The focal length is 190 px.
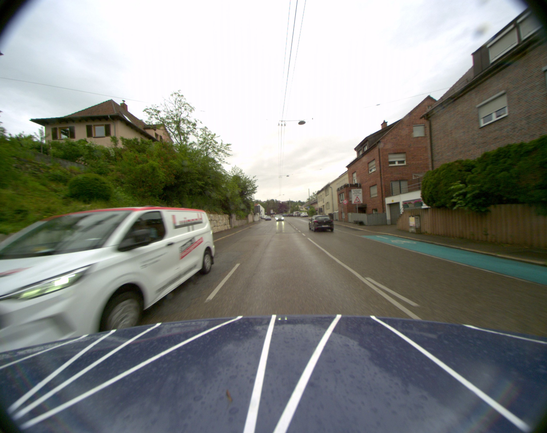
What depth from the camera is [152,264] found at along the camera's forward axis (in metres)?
3.30

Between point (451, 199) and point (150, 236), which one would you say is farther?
point (451, 199)

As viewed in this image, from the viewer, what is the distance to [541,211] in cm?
670

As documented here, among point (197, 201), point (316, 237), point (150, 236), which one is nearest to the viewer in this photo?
point (150, 236)

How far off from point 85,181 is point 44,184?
183 cm

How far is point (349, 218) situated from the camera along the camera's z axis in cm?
2525

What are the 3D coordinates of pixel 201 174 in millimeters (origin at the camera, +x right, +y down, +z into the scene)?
(-7688, -4641, 20147)

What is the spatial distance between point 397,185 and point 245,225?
23.2 meters

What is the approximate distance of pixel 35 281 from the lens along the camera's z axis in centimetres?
210

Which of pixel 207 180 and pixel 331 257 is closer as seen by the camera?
pixel 331 257

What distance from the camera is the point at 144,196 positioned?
11350 millimetres

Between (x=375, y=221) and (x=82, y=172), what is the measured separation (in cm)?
2338

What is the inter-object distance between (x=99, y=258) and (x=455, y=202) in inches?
510

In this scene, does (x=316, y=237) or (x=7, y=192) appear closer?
(x=7, y=192)

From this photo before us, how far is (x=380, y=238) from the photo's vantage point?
502 inches

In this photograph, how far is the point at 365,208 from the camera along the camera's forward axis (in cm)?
2479

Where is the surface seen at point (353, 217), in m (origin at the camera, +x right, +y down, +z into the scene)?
(9.68, -0.20, 23.61)

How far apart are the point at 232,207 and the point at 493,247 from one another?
2778cm

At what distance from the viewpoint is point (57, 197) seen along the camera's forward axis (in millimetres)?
8394

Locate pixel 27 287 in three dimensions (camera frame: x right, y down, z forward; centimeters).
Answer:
(-261, 73, 204)

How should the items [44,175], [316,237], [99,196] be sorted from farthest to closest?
[316,237] > [44,175] > [99,196]

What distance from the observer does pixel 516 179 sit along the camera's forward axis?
22.2ft

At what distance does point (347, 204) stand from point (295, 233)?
916cm
